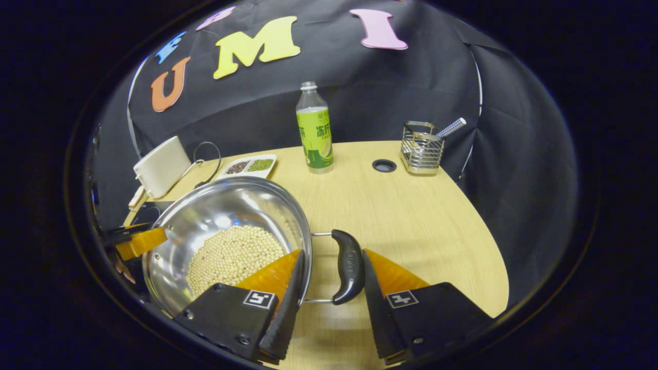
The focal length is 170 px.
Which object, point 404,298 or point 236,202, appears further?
point 236,202

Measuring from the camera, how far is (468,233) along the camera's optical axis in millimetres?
184

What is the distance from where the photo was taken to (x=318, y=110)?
0.267m

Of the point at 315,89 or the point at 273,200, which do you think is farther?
the point at 315,89

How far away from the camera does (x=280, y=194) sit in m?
0.191

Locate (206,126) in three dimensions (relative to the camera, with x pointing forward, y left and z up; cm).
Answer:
(50.2, 52.1, 29.8)

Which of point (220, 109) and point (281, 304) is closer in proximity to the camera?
point (281, 304)

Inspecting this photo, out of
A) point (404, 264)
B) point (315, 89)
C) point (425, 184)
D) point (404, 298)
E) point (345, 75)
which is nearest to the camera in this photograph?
point (404, 298)

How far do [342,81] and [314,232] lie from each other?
0.526 metres

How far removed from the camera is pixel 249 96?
46.0 cm

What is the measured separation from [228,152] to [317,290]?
68.6 centimetres

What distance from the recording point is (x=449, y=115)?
0.487 metres

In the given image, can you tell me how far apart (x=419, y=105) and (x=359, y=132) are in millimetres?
271

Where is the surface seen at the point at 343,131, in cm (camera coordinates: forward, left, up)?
(57.1, -4.6, 23.8)

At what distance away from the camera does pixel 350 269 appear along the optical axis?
4.42 inches

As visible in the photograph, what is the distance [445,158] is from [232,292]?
33.47 inches

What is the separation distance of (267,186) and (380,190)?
194 millimetres

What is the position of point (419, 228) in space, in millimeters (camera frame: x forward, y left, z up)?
(214, -131, -67)

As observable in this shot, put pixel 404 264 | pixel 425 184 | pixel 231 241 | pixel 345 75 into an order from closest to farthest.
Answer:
1. pixel 404 264
2. pixel 231 241
3. pixel 425 184
4. pixel 345 75

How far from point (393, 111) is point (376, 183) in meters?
0.391

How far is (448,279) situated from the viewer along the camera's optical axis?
0.138m

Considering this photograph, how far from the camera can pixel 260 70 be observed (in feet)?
1.312

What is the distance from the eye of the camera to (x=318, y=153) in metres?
0.323
